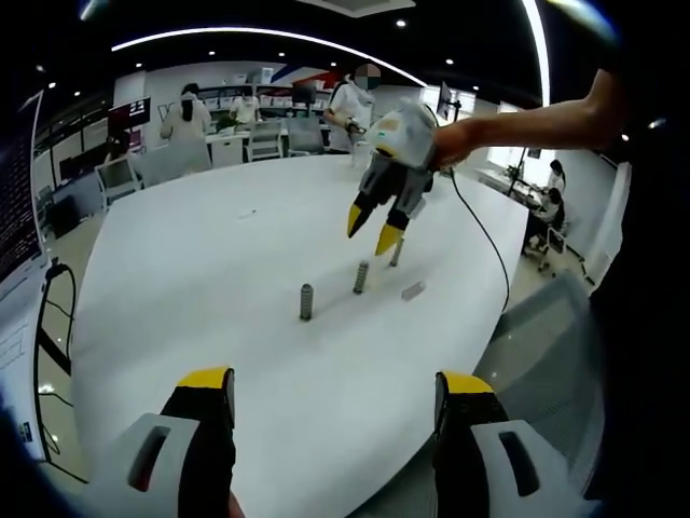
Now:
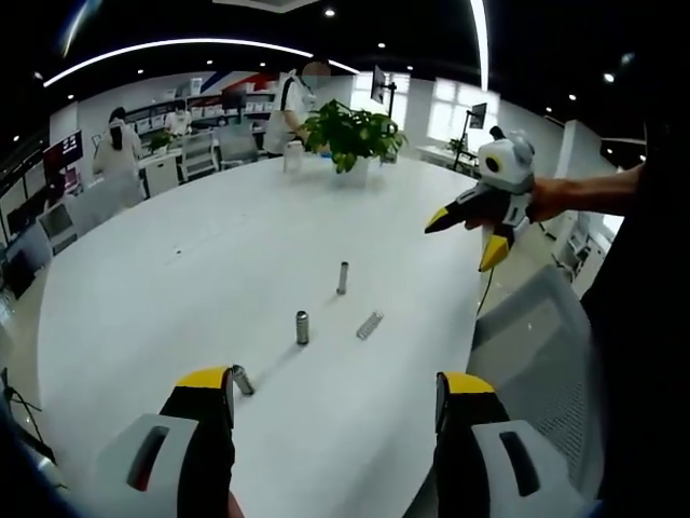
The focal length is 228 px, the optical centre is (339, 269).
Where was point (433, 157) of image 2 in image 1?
[490, 180]
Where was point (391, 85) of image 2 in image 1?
[457, 103]
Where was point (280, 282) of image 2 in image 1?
[343, 249]
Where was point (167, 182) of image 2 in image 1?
[231, 160]
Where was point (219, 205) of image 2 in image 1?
[290, 184]
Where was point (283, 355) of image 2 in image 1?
[337, 299]
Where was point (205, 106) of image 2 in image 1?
[274, 96]
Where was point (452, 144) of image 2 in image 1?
[509, 170]
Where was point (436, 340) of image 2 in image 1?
[463, 318]
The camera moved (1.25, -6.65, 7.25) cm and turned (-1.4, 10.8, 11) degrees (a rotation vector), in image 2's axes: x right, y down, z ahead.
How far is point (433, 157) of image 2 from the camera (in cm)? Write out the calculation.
In image 1: (490, 180)
Lens distortion: too large to triangulate
Estimated depth ≈ 284.5 cm
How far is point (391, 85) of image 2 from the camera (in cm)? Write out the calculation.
In image 1: (457, 103)
Lens distortion: too large to triangulate
Estimated depth ≈ 159.7 cm
